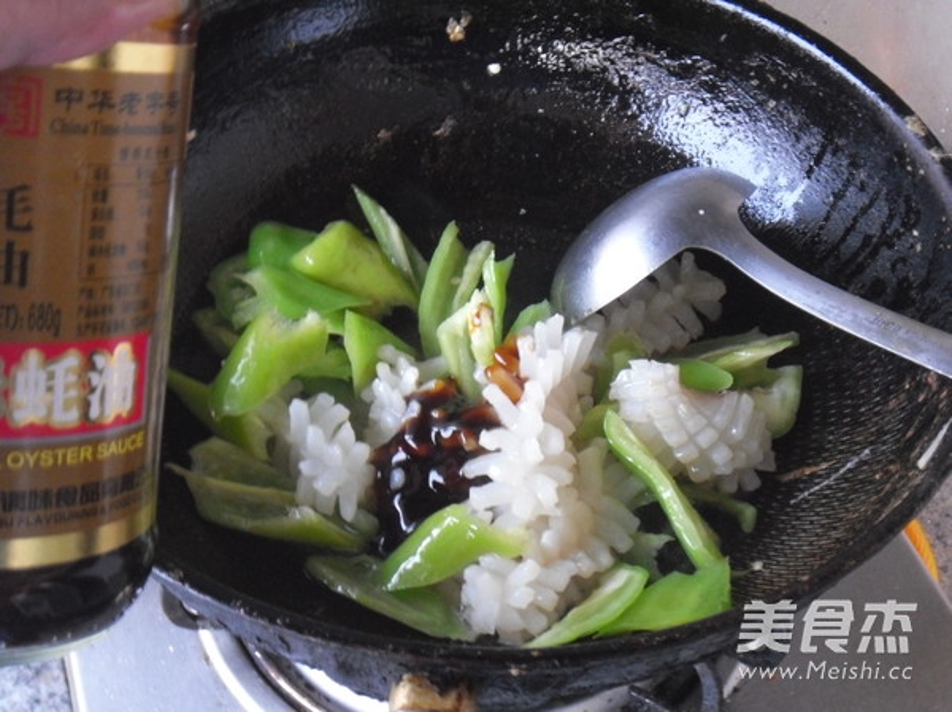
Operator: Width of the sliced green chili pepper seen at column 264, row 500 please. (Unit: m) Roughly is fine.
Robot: The width of the sliced green chili pepper seen at column 264, row 500 is 0.02 metres.
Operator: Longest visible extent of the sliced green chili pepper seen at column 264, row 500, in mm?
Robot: Along its longest axis, the sliced green chili pepper seen at column 264, row 500 measures 69 millimetres.
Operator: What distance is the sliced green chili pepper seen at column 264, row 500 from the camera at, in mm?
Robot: The sliced green chili pepper seen at column 264, row 500 sits 563 millimetres from the camera.
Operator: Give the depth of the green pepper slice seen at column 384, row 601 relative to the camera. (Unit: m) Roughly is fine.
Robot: Relative to the camera, the green pepper slice seen at column 384, row 601 sits at a depth of 0.54 metres.
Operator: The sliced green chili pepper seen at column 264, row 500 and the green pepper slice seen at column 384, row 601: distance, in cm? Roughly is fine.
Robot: The distance of the sliced green chili pepper seen at column 264, row 500 from the green pepper slice seen at column 384, row 601 is about 6 centimetres.
